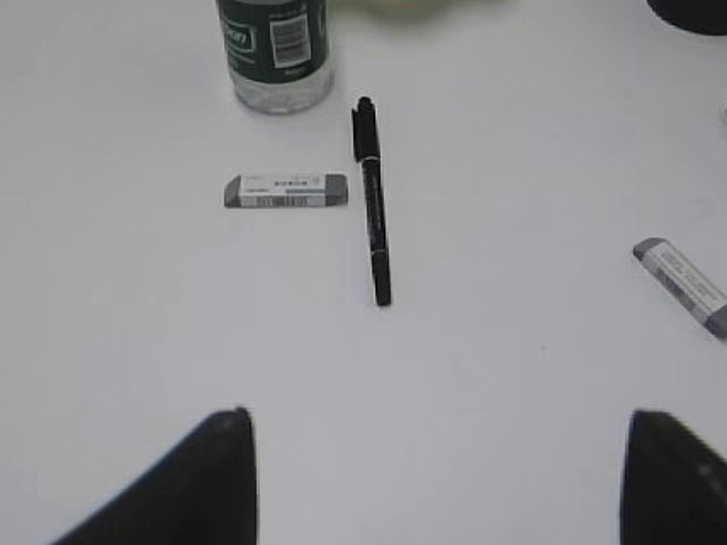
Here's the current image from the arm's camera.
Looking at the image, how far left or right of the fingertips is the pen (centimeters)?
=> It's 2.8 centimetres left.
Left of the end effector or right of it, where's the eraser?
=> Left, I think.
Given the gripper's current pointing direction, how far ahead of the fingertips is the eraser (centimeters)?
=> Approx. 32.3 centimetres.
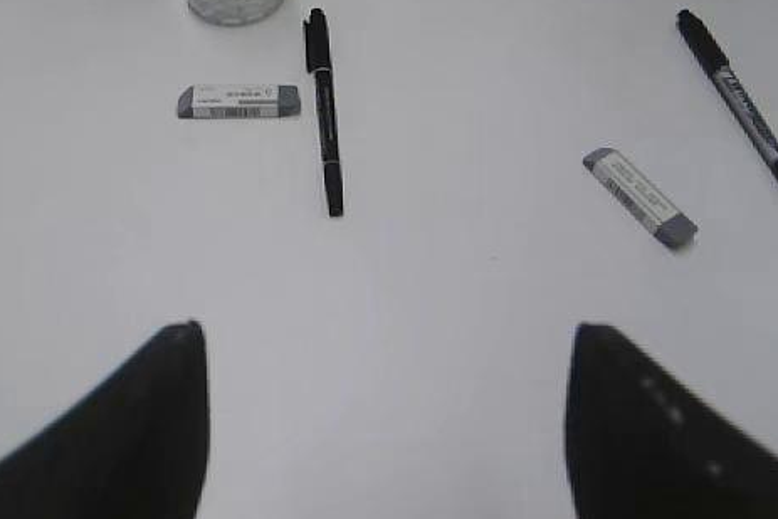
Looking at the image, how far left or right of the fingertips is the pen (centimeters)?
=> It's 2.7 centimetres left.
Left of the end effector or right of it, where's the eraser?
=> Left, I think.
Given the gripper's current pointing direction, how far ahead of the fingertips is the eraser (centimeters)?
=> Approx. 32.4 centimetres.
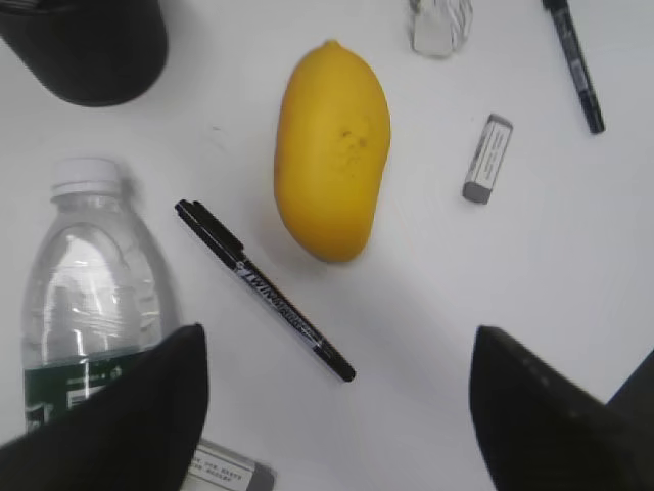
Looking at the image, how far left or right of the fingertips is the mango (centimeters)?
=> It's 0.1 centimetres left.
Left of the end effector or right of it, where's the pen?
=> Left, I think.
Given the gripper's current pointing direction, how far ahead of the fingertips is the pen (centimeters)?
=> Approx. 14.8 centimetres.
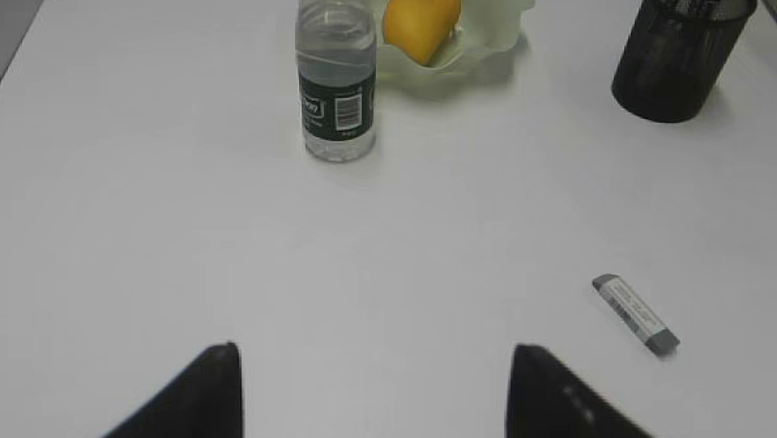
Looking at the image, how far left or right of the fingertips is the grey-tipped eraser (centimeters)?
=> It's 17.4 centimetres right.
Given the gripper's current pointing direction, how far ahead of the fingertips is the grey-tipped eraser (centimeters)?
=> Approx. 26.8 centimetres.
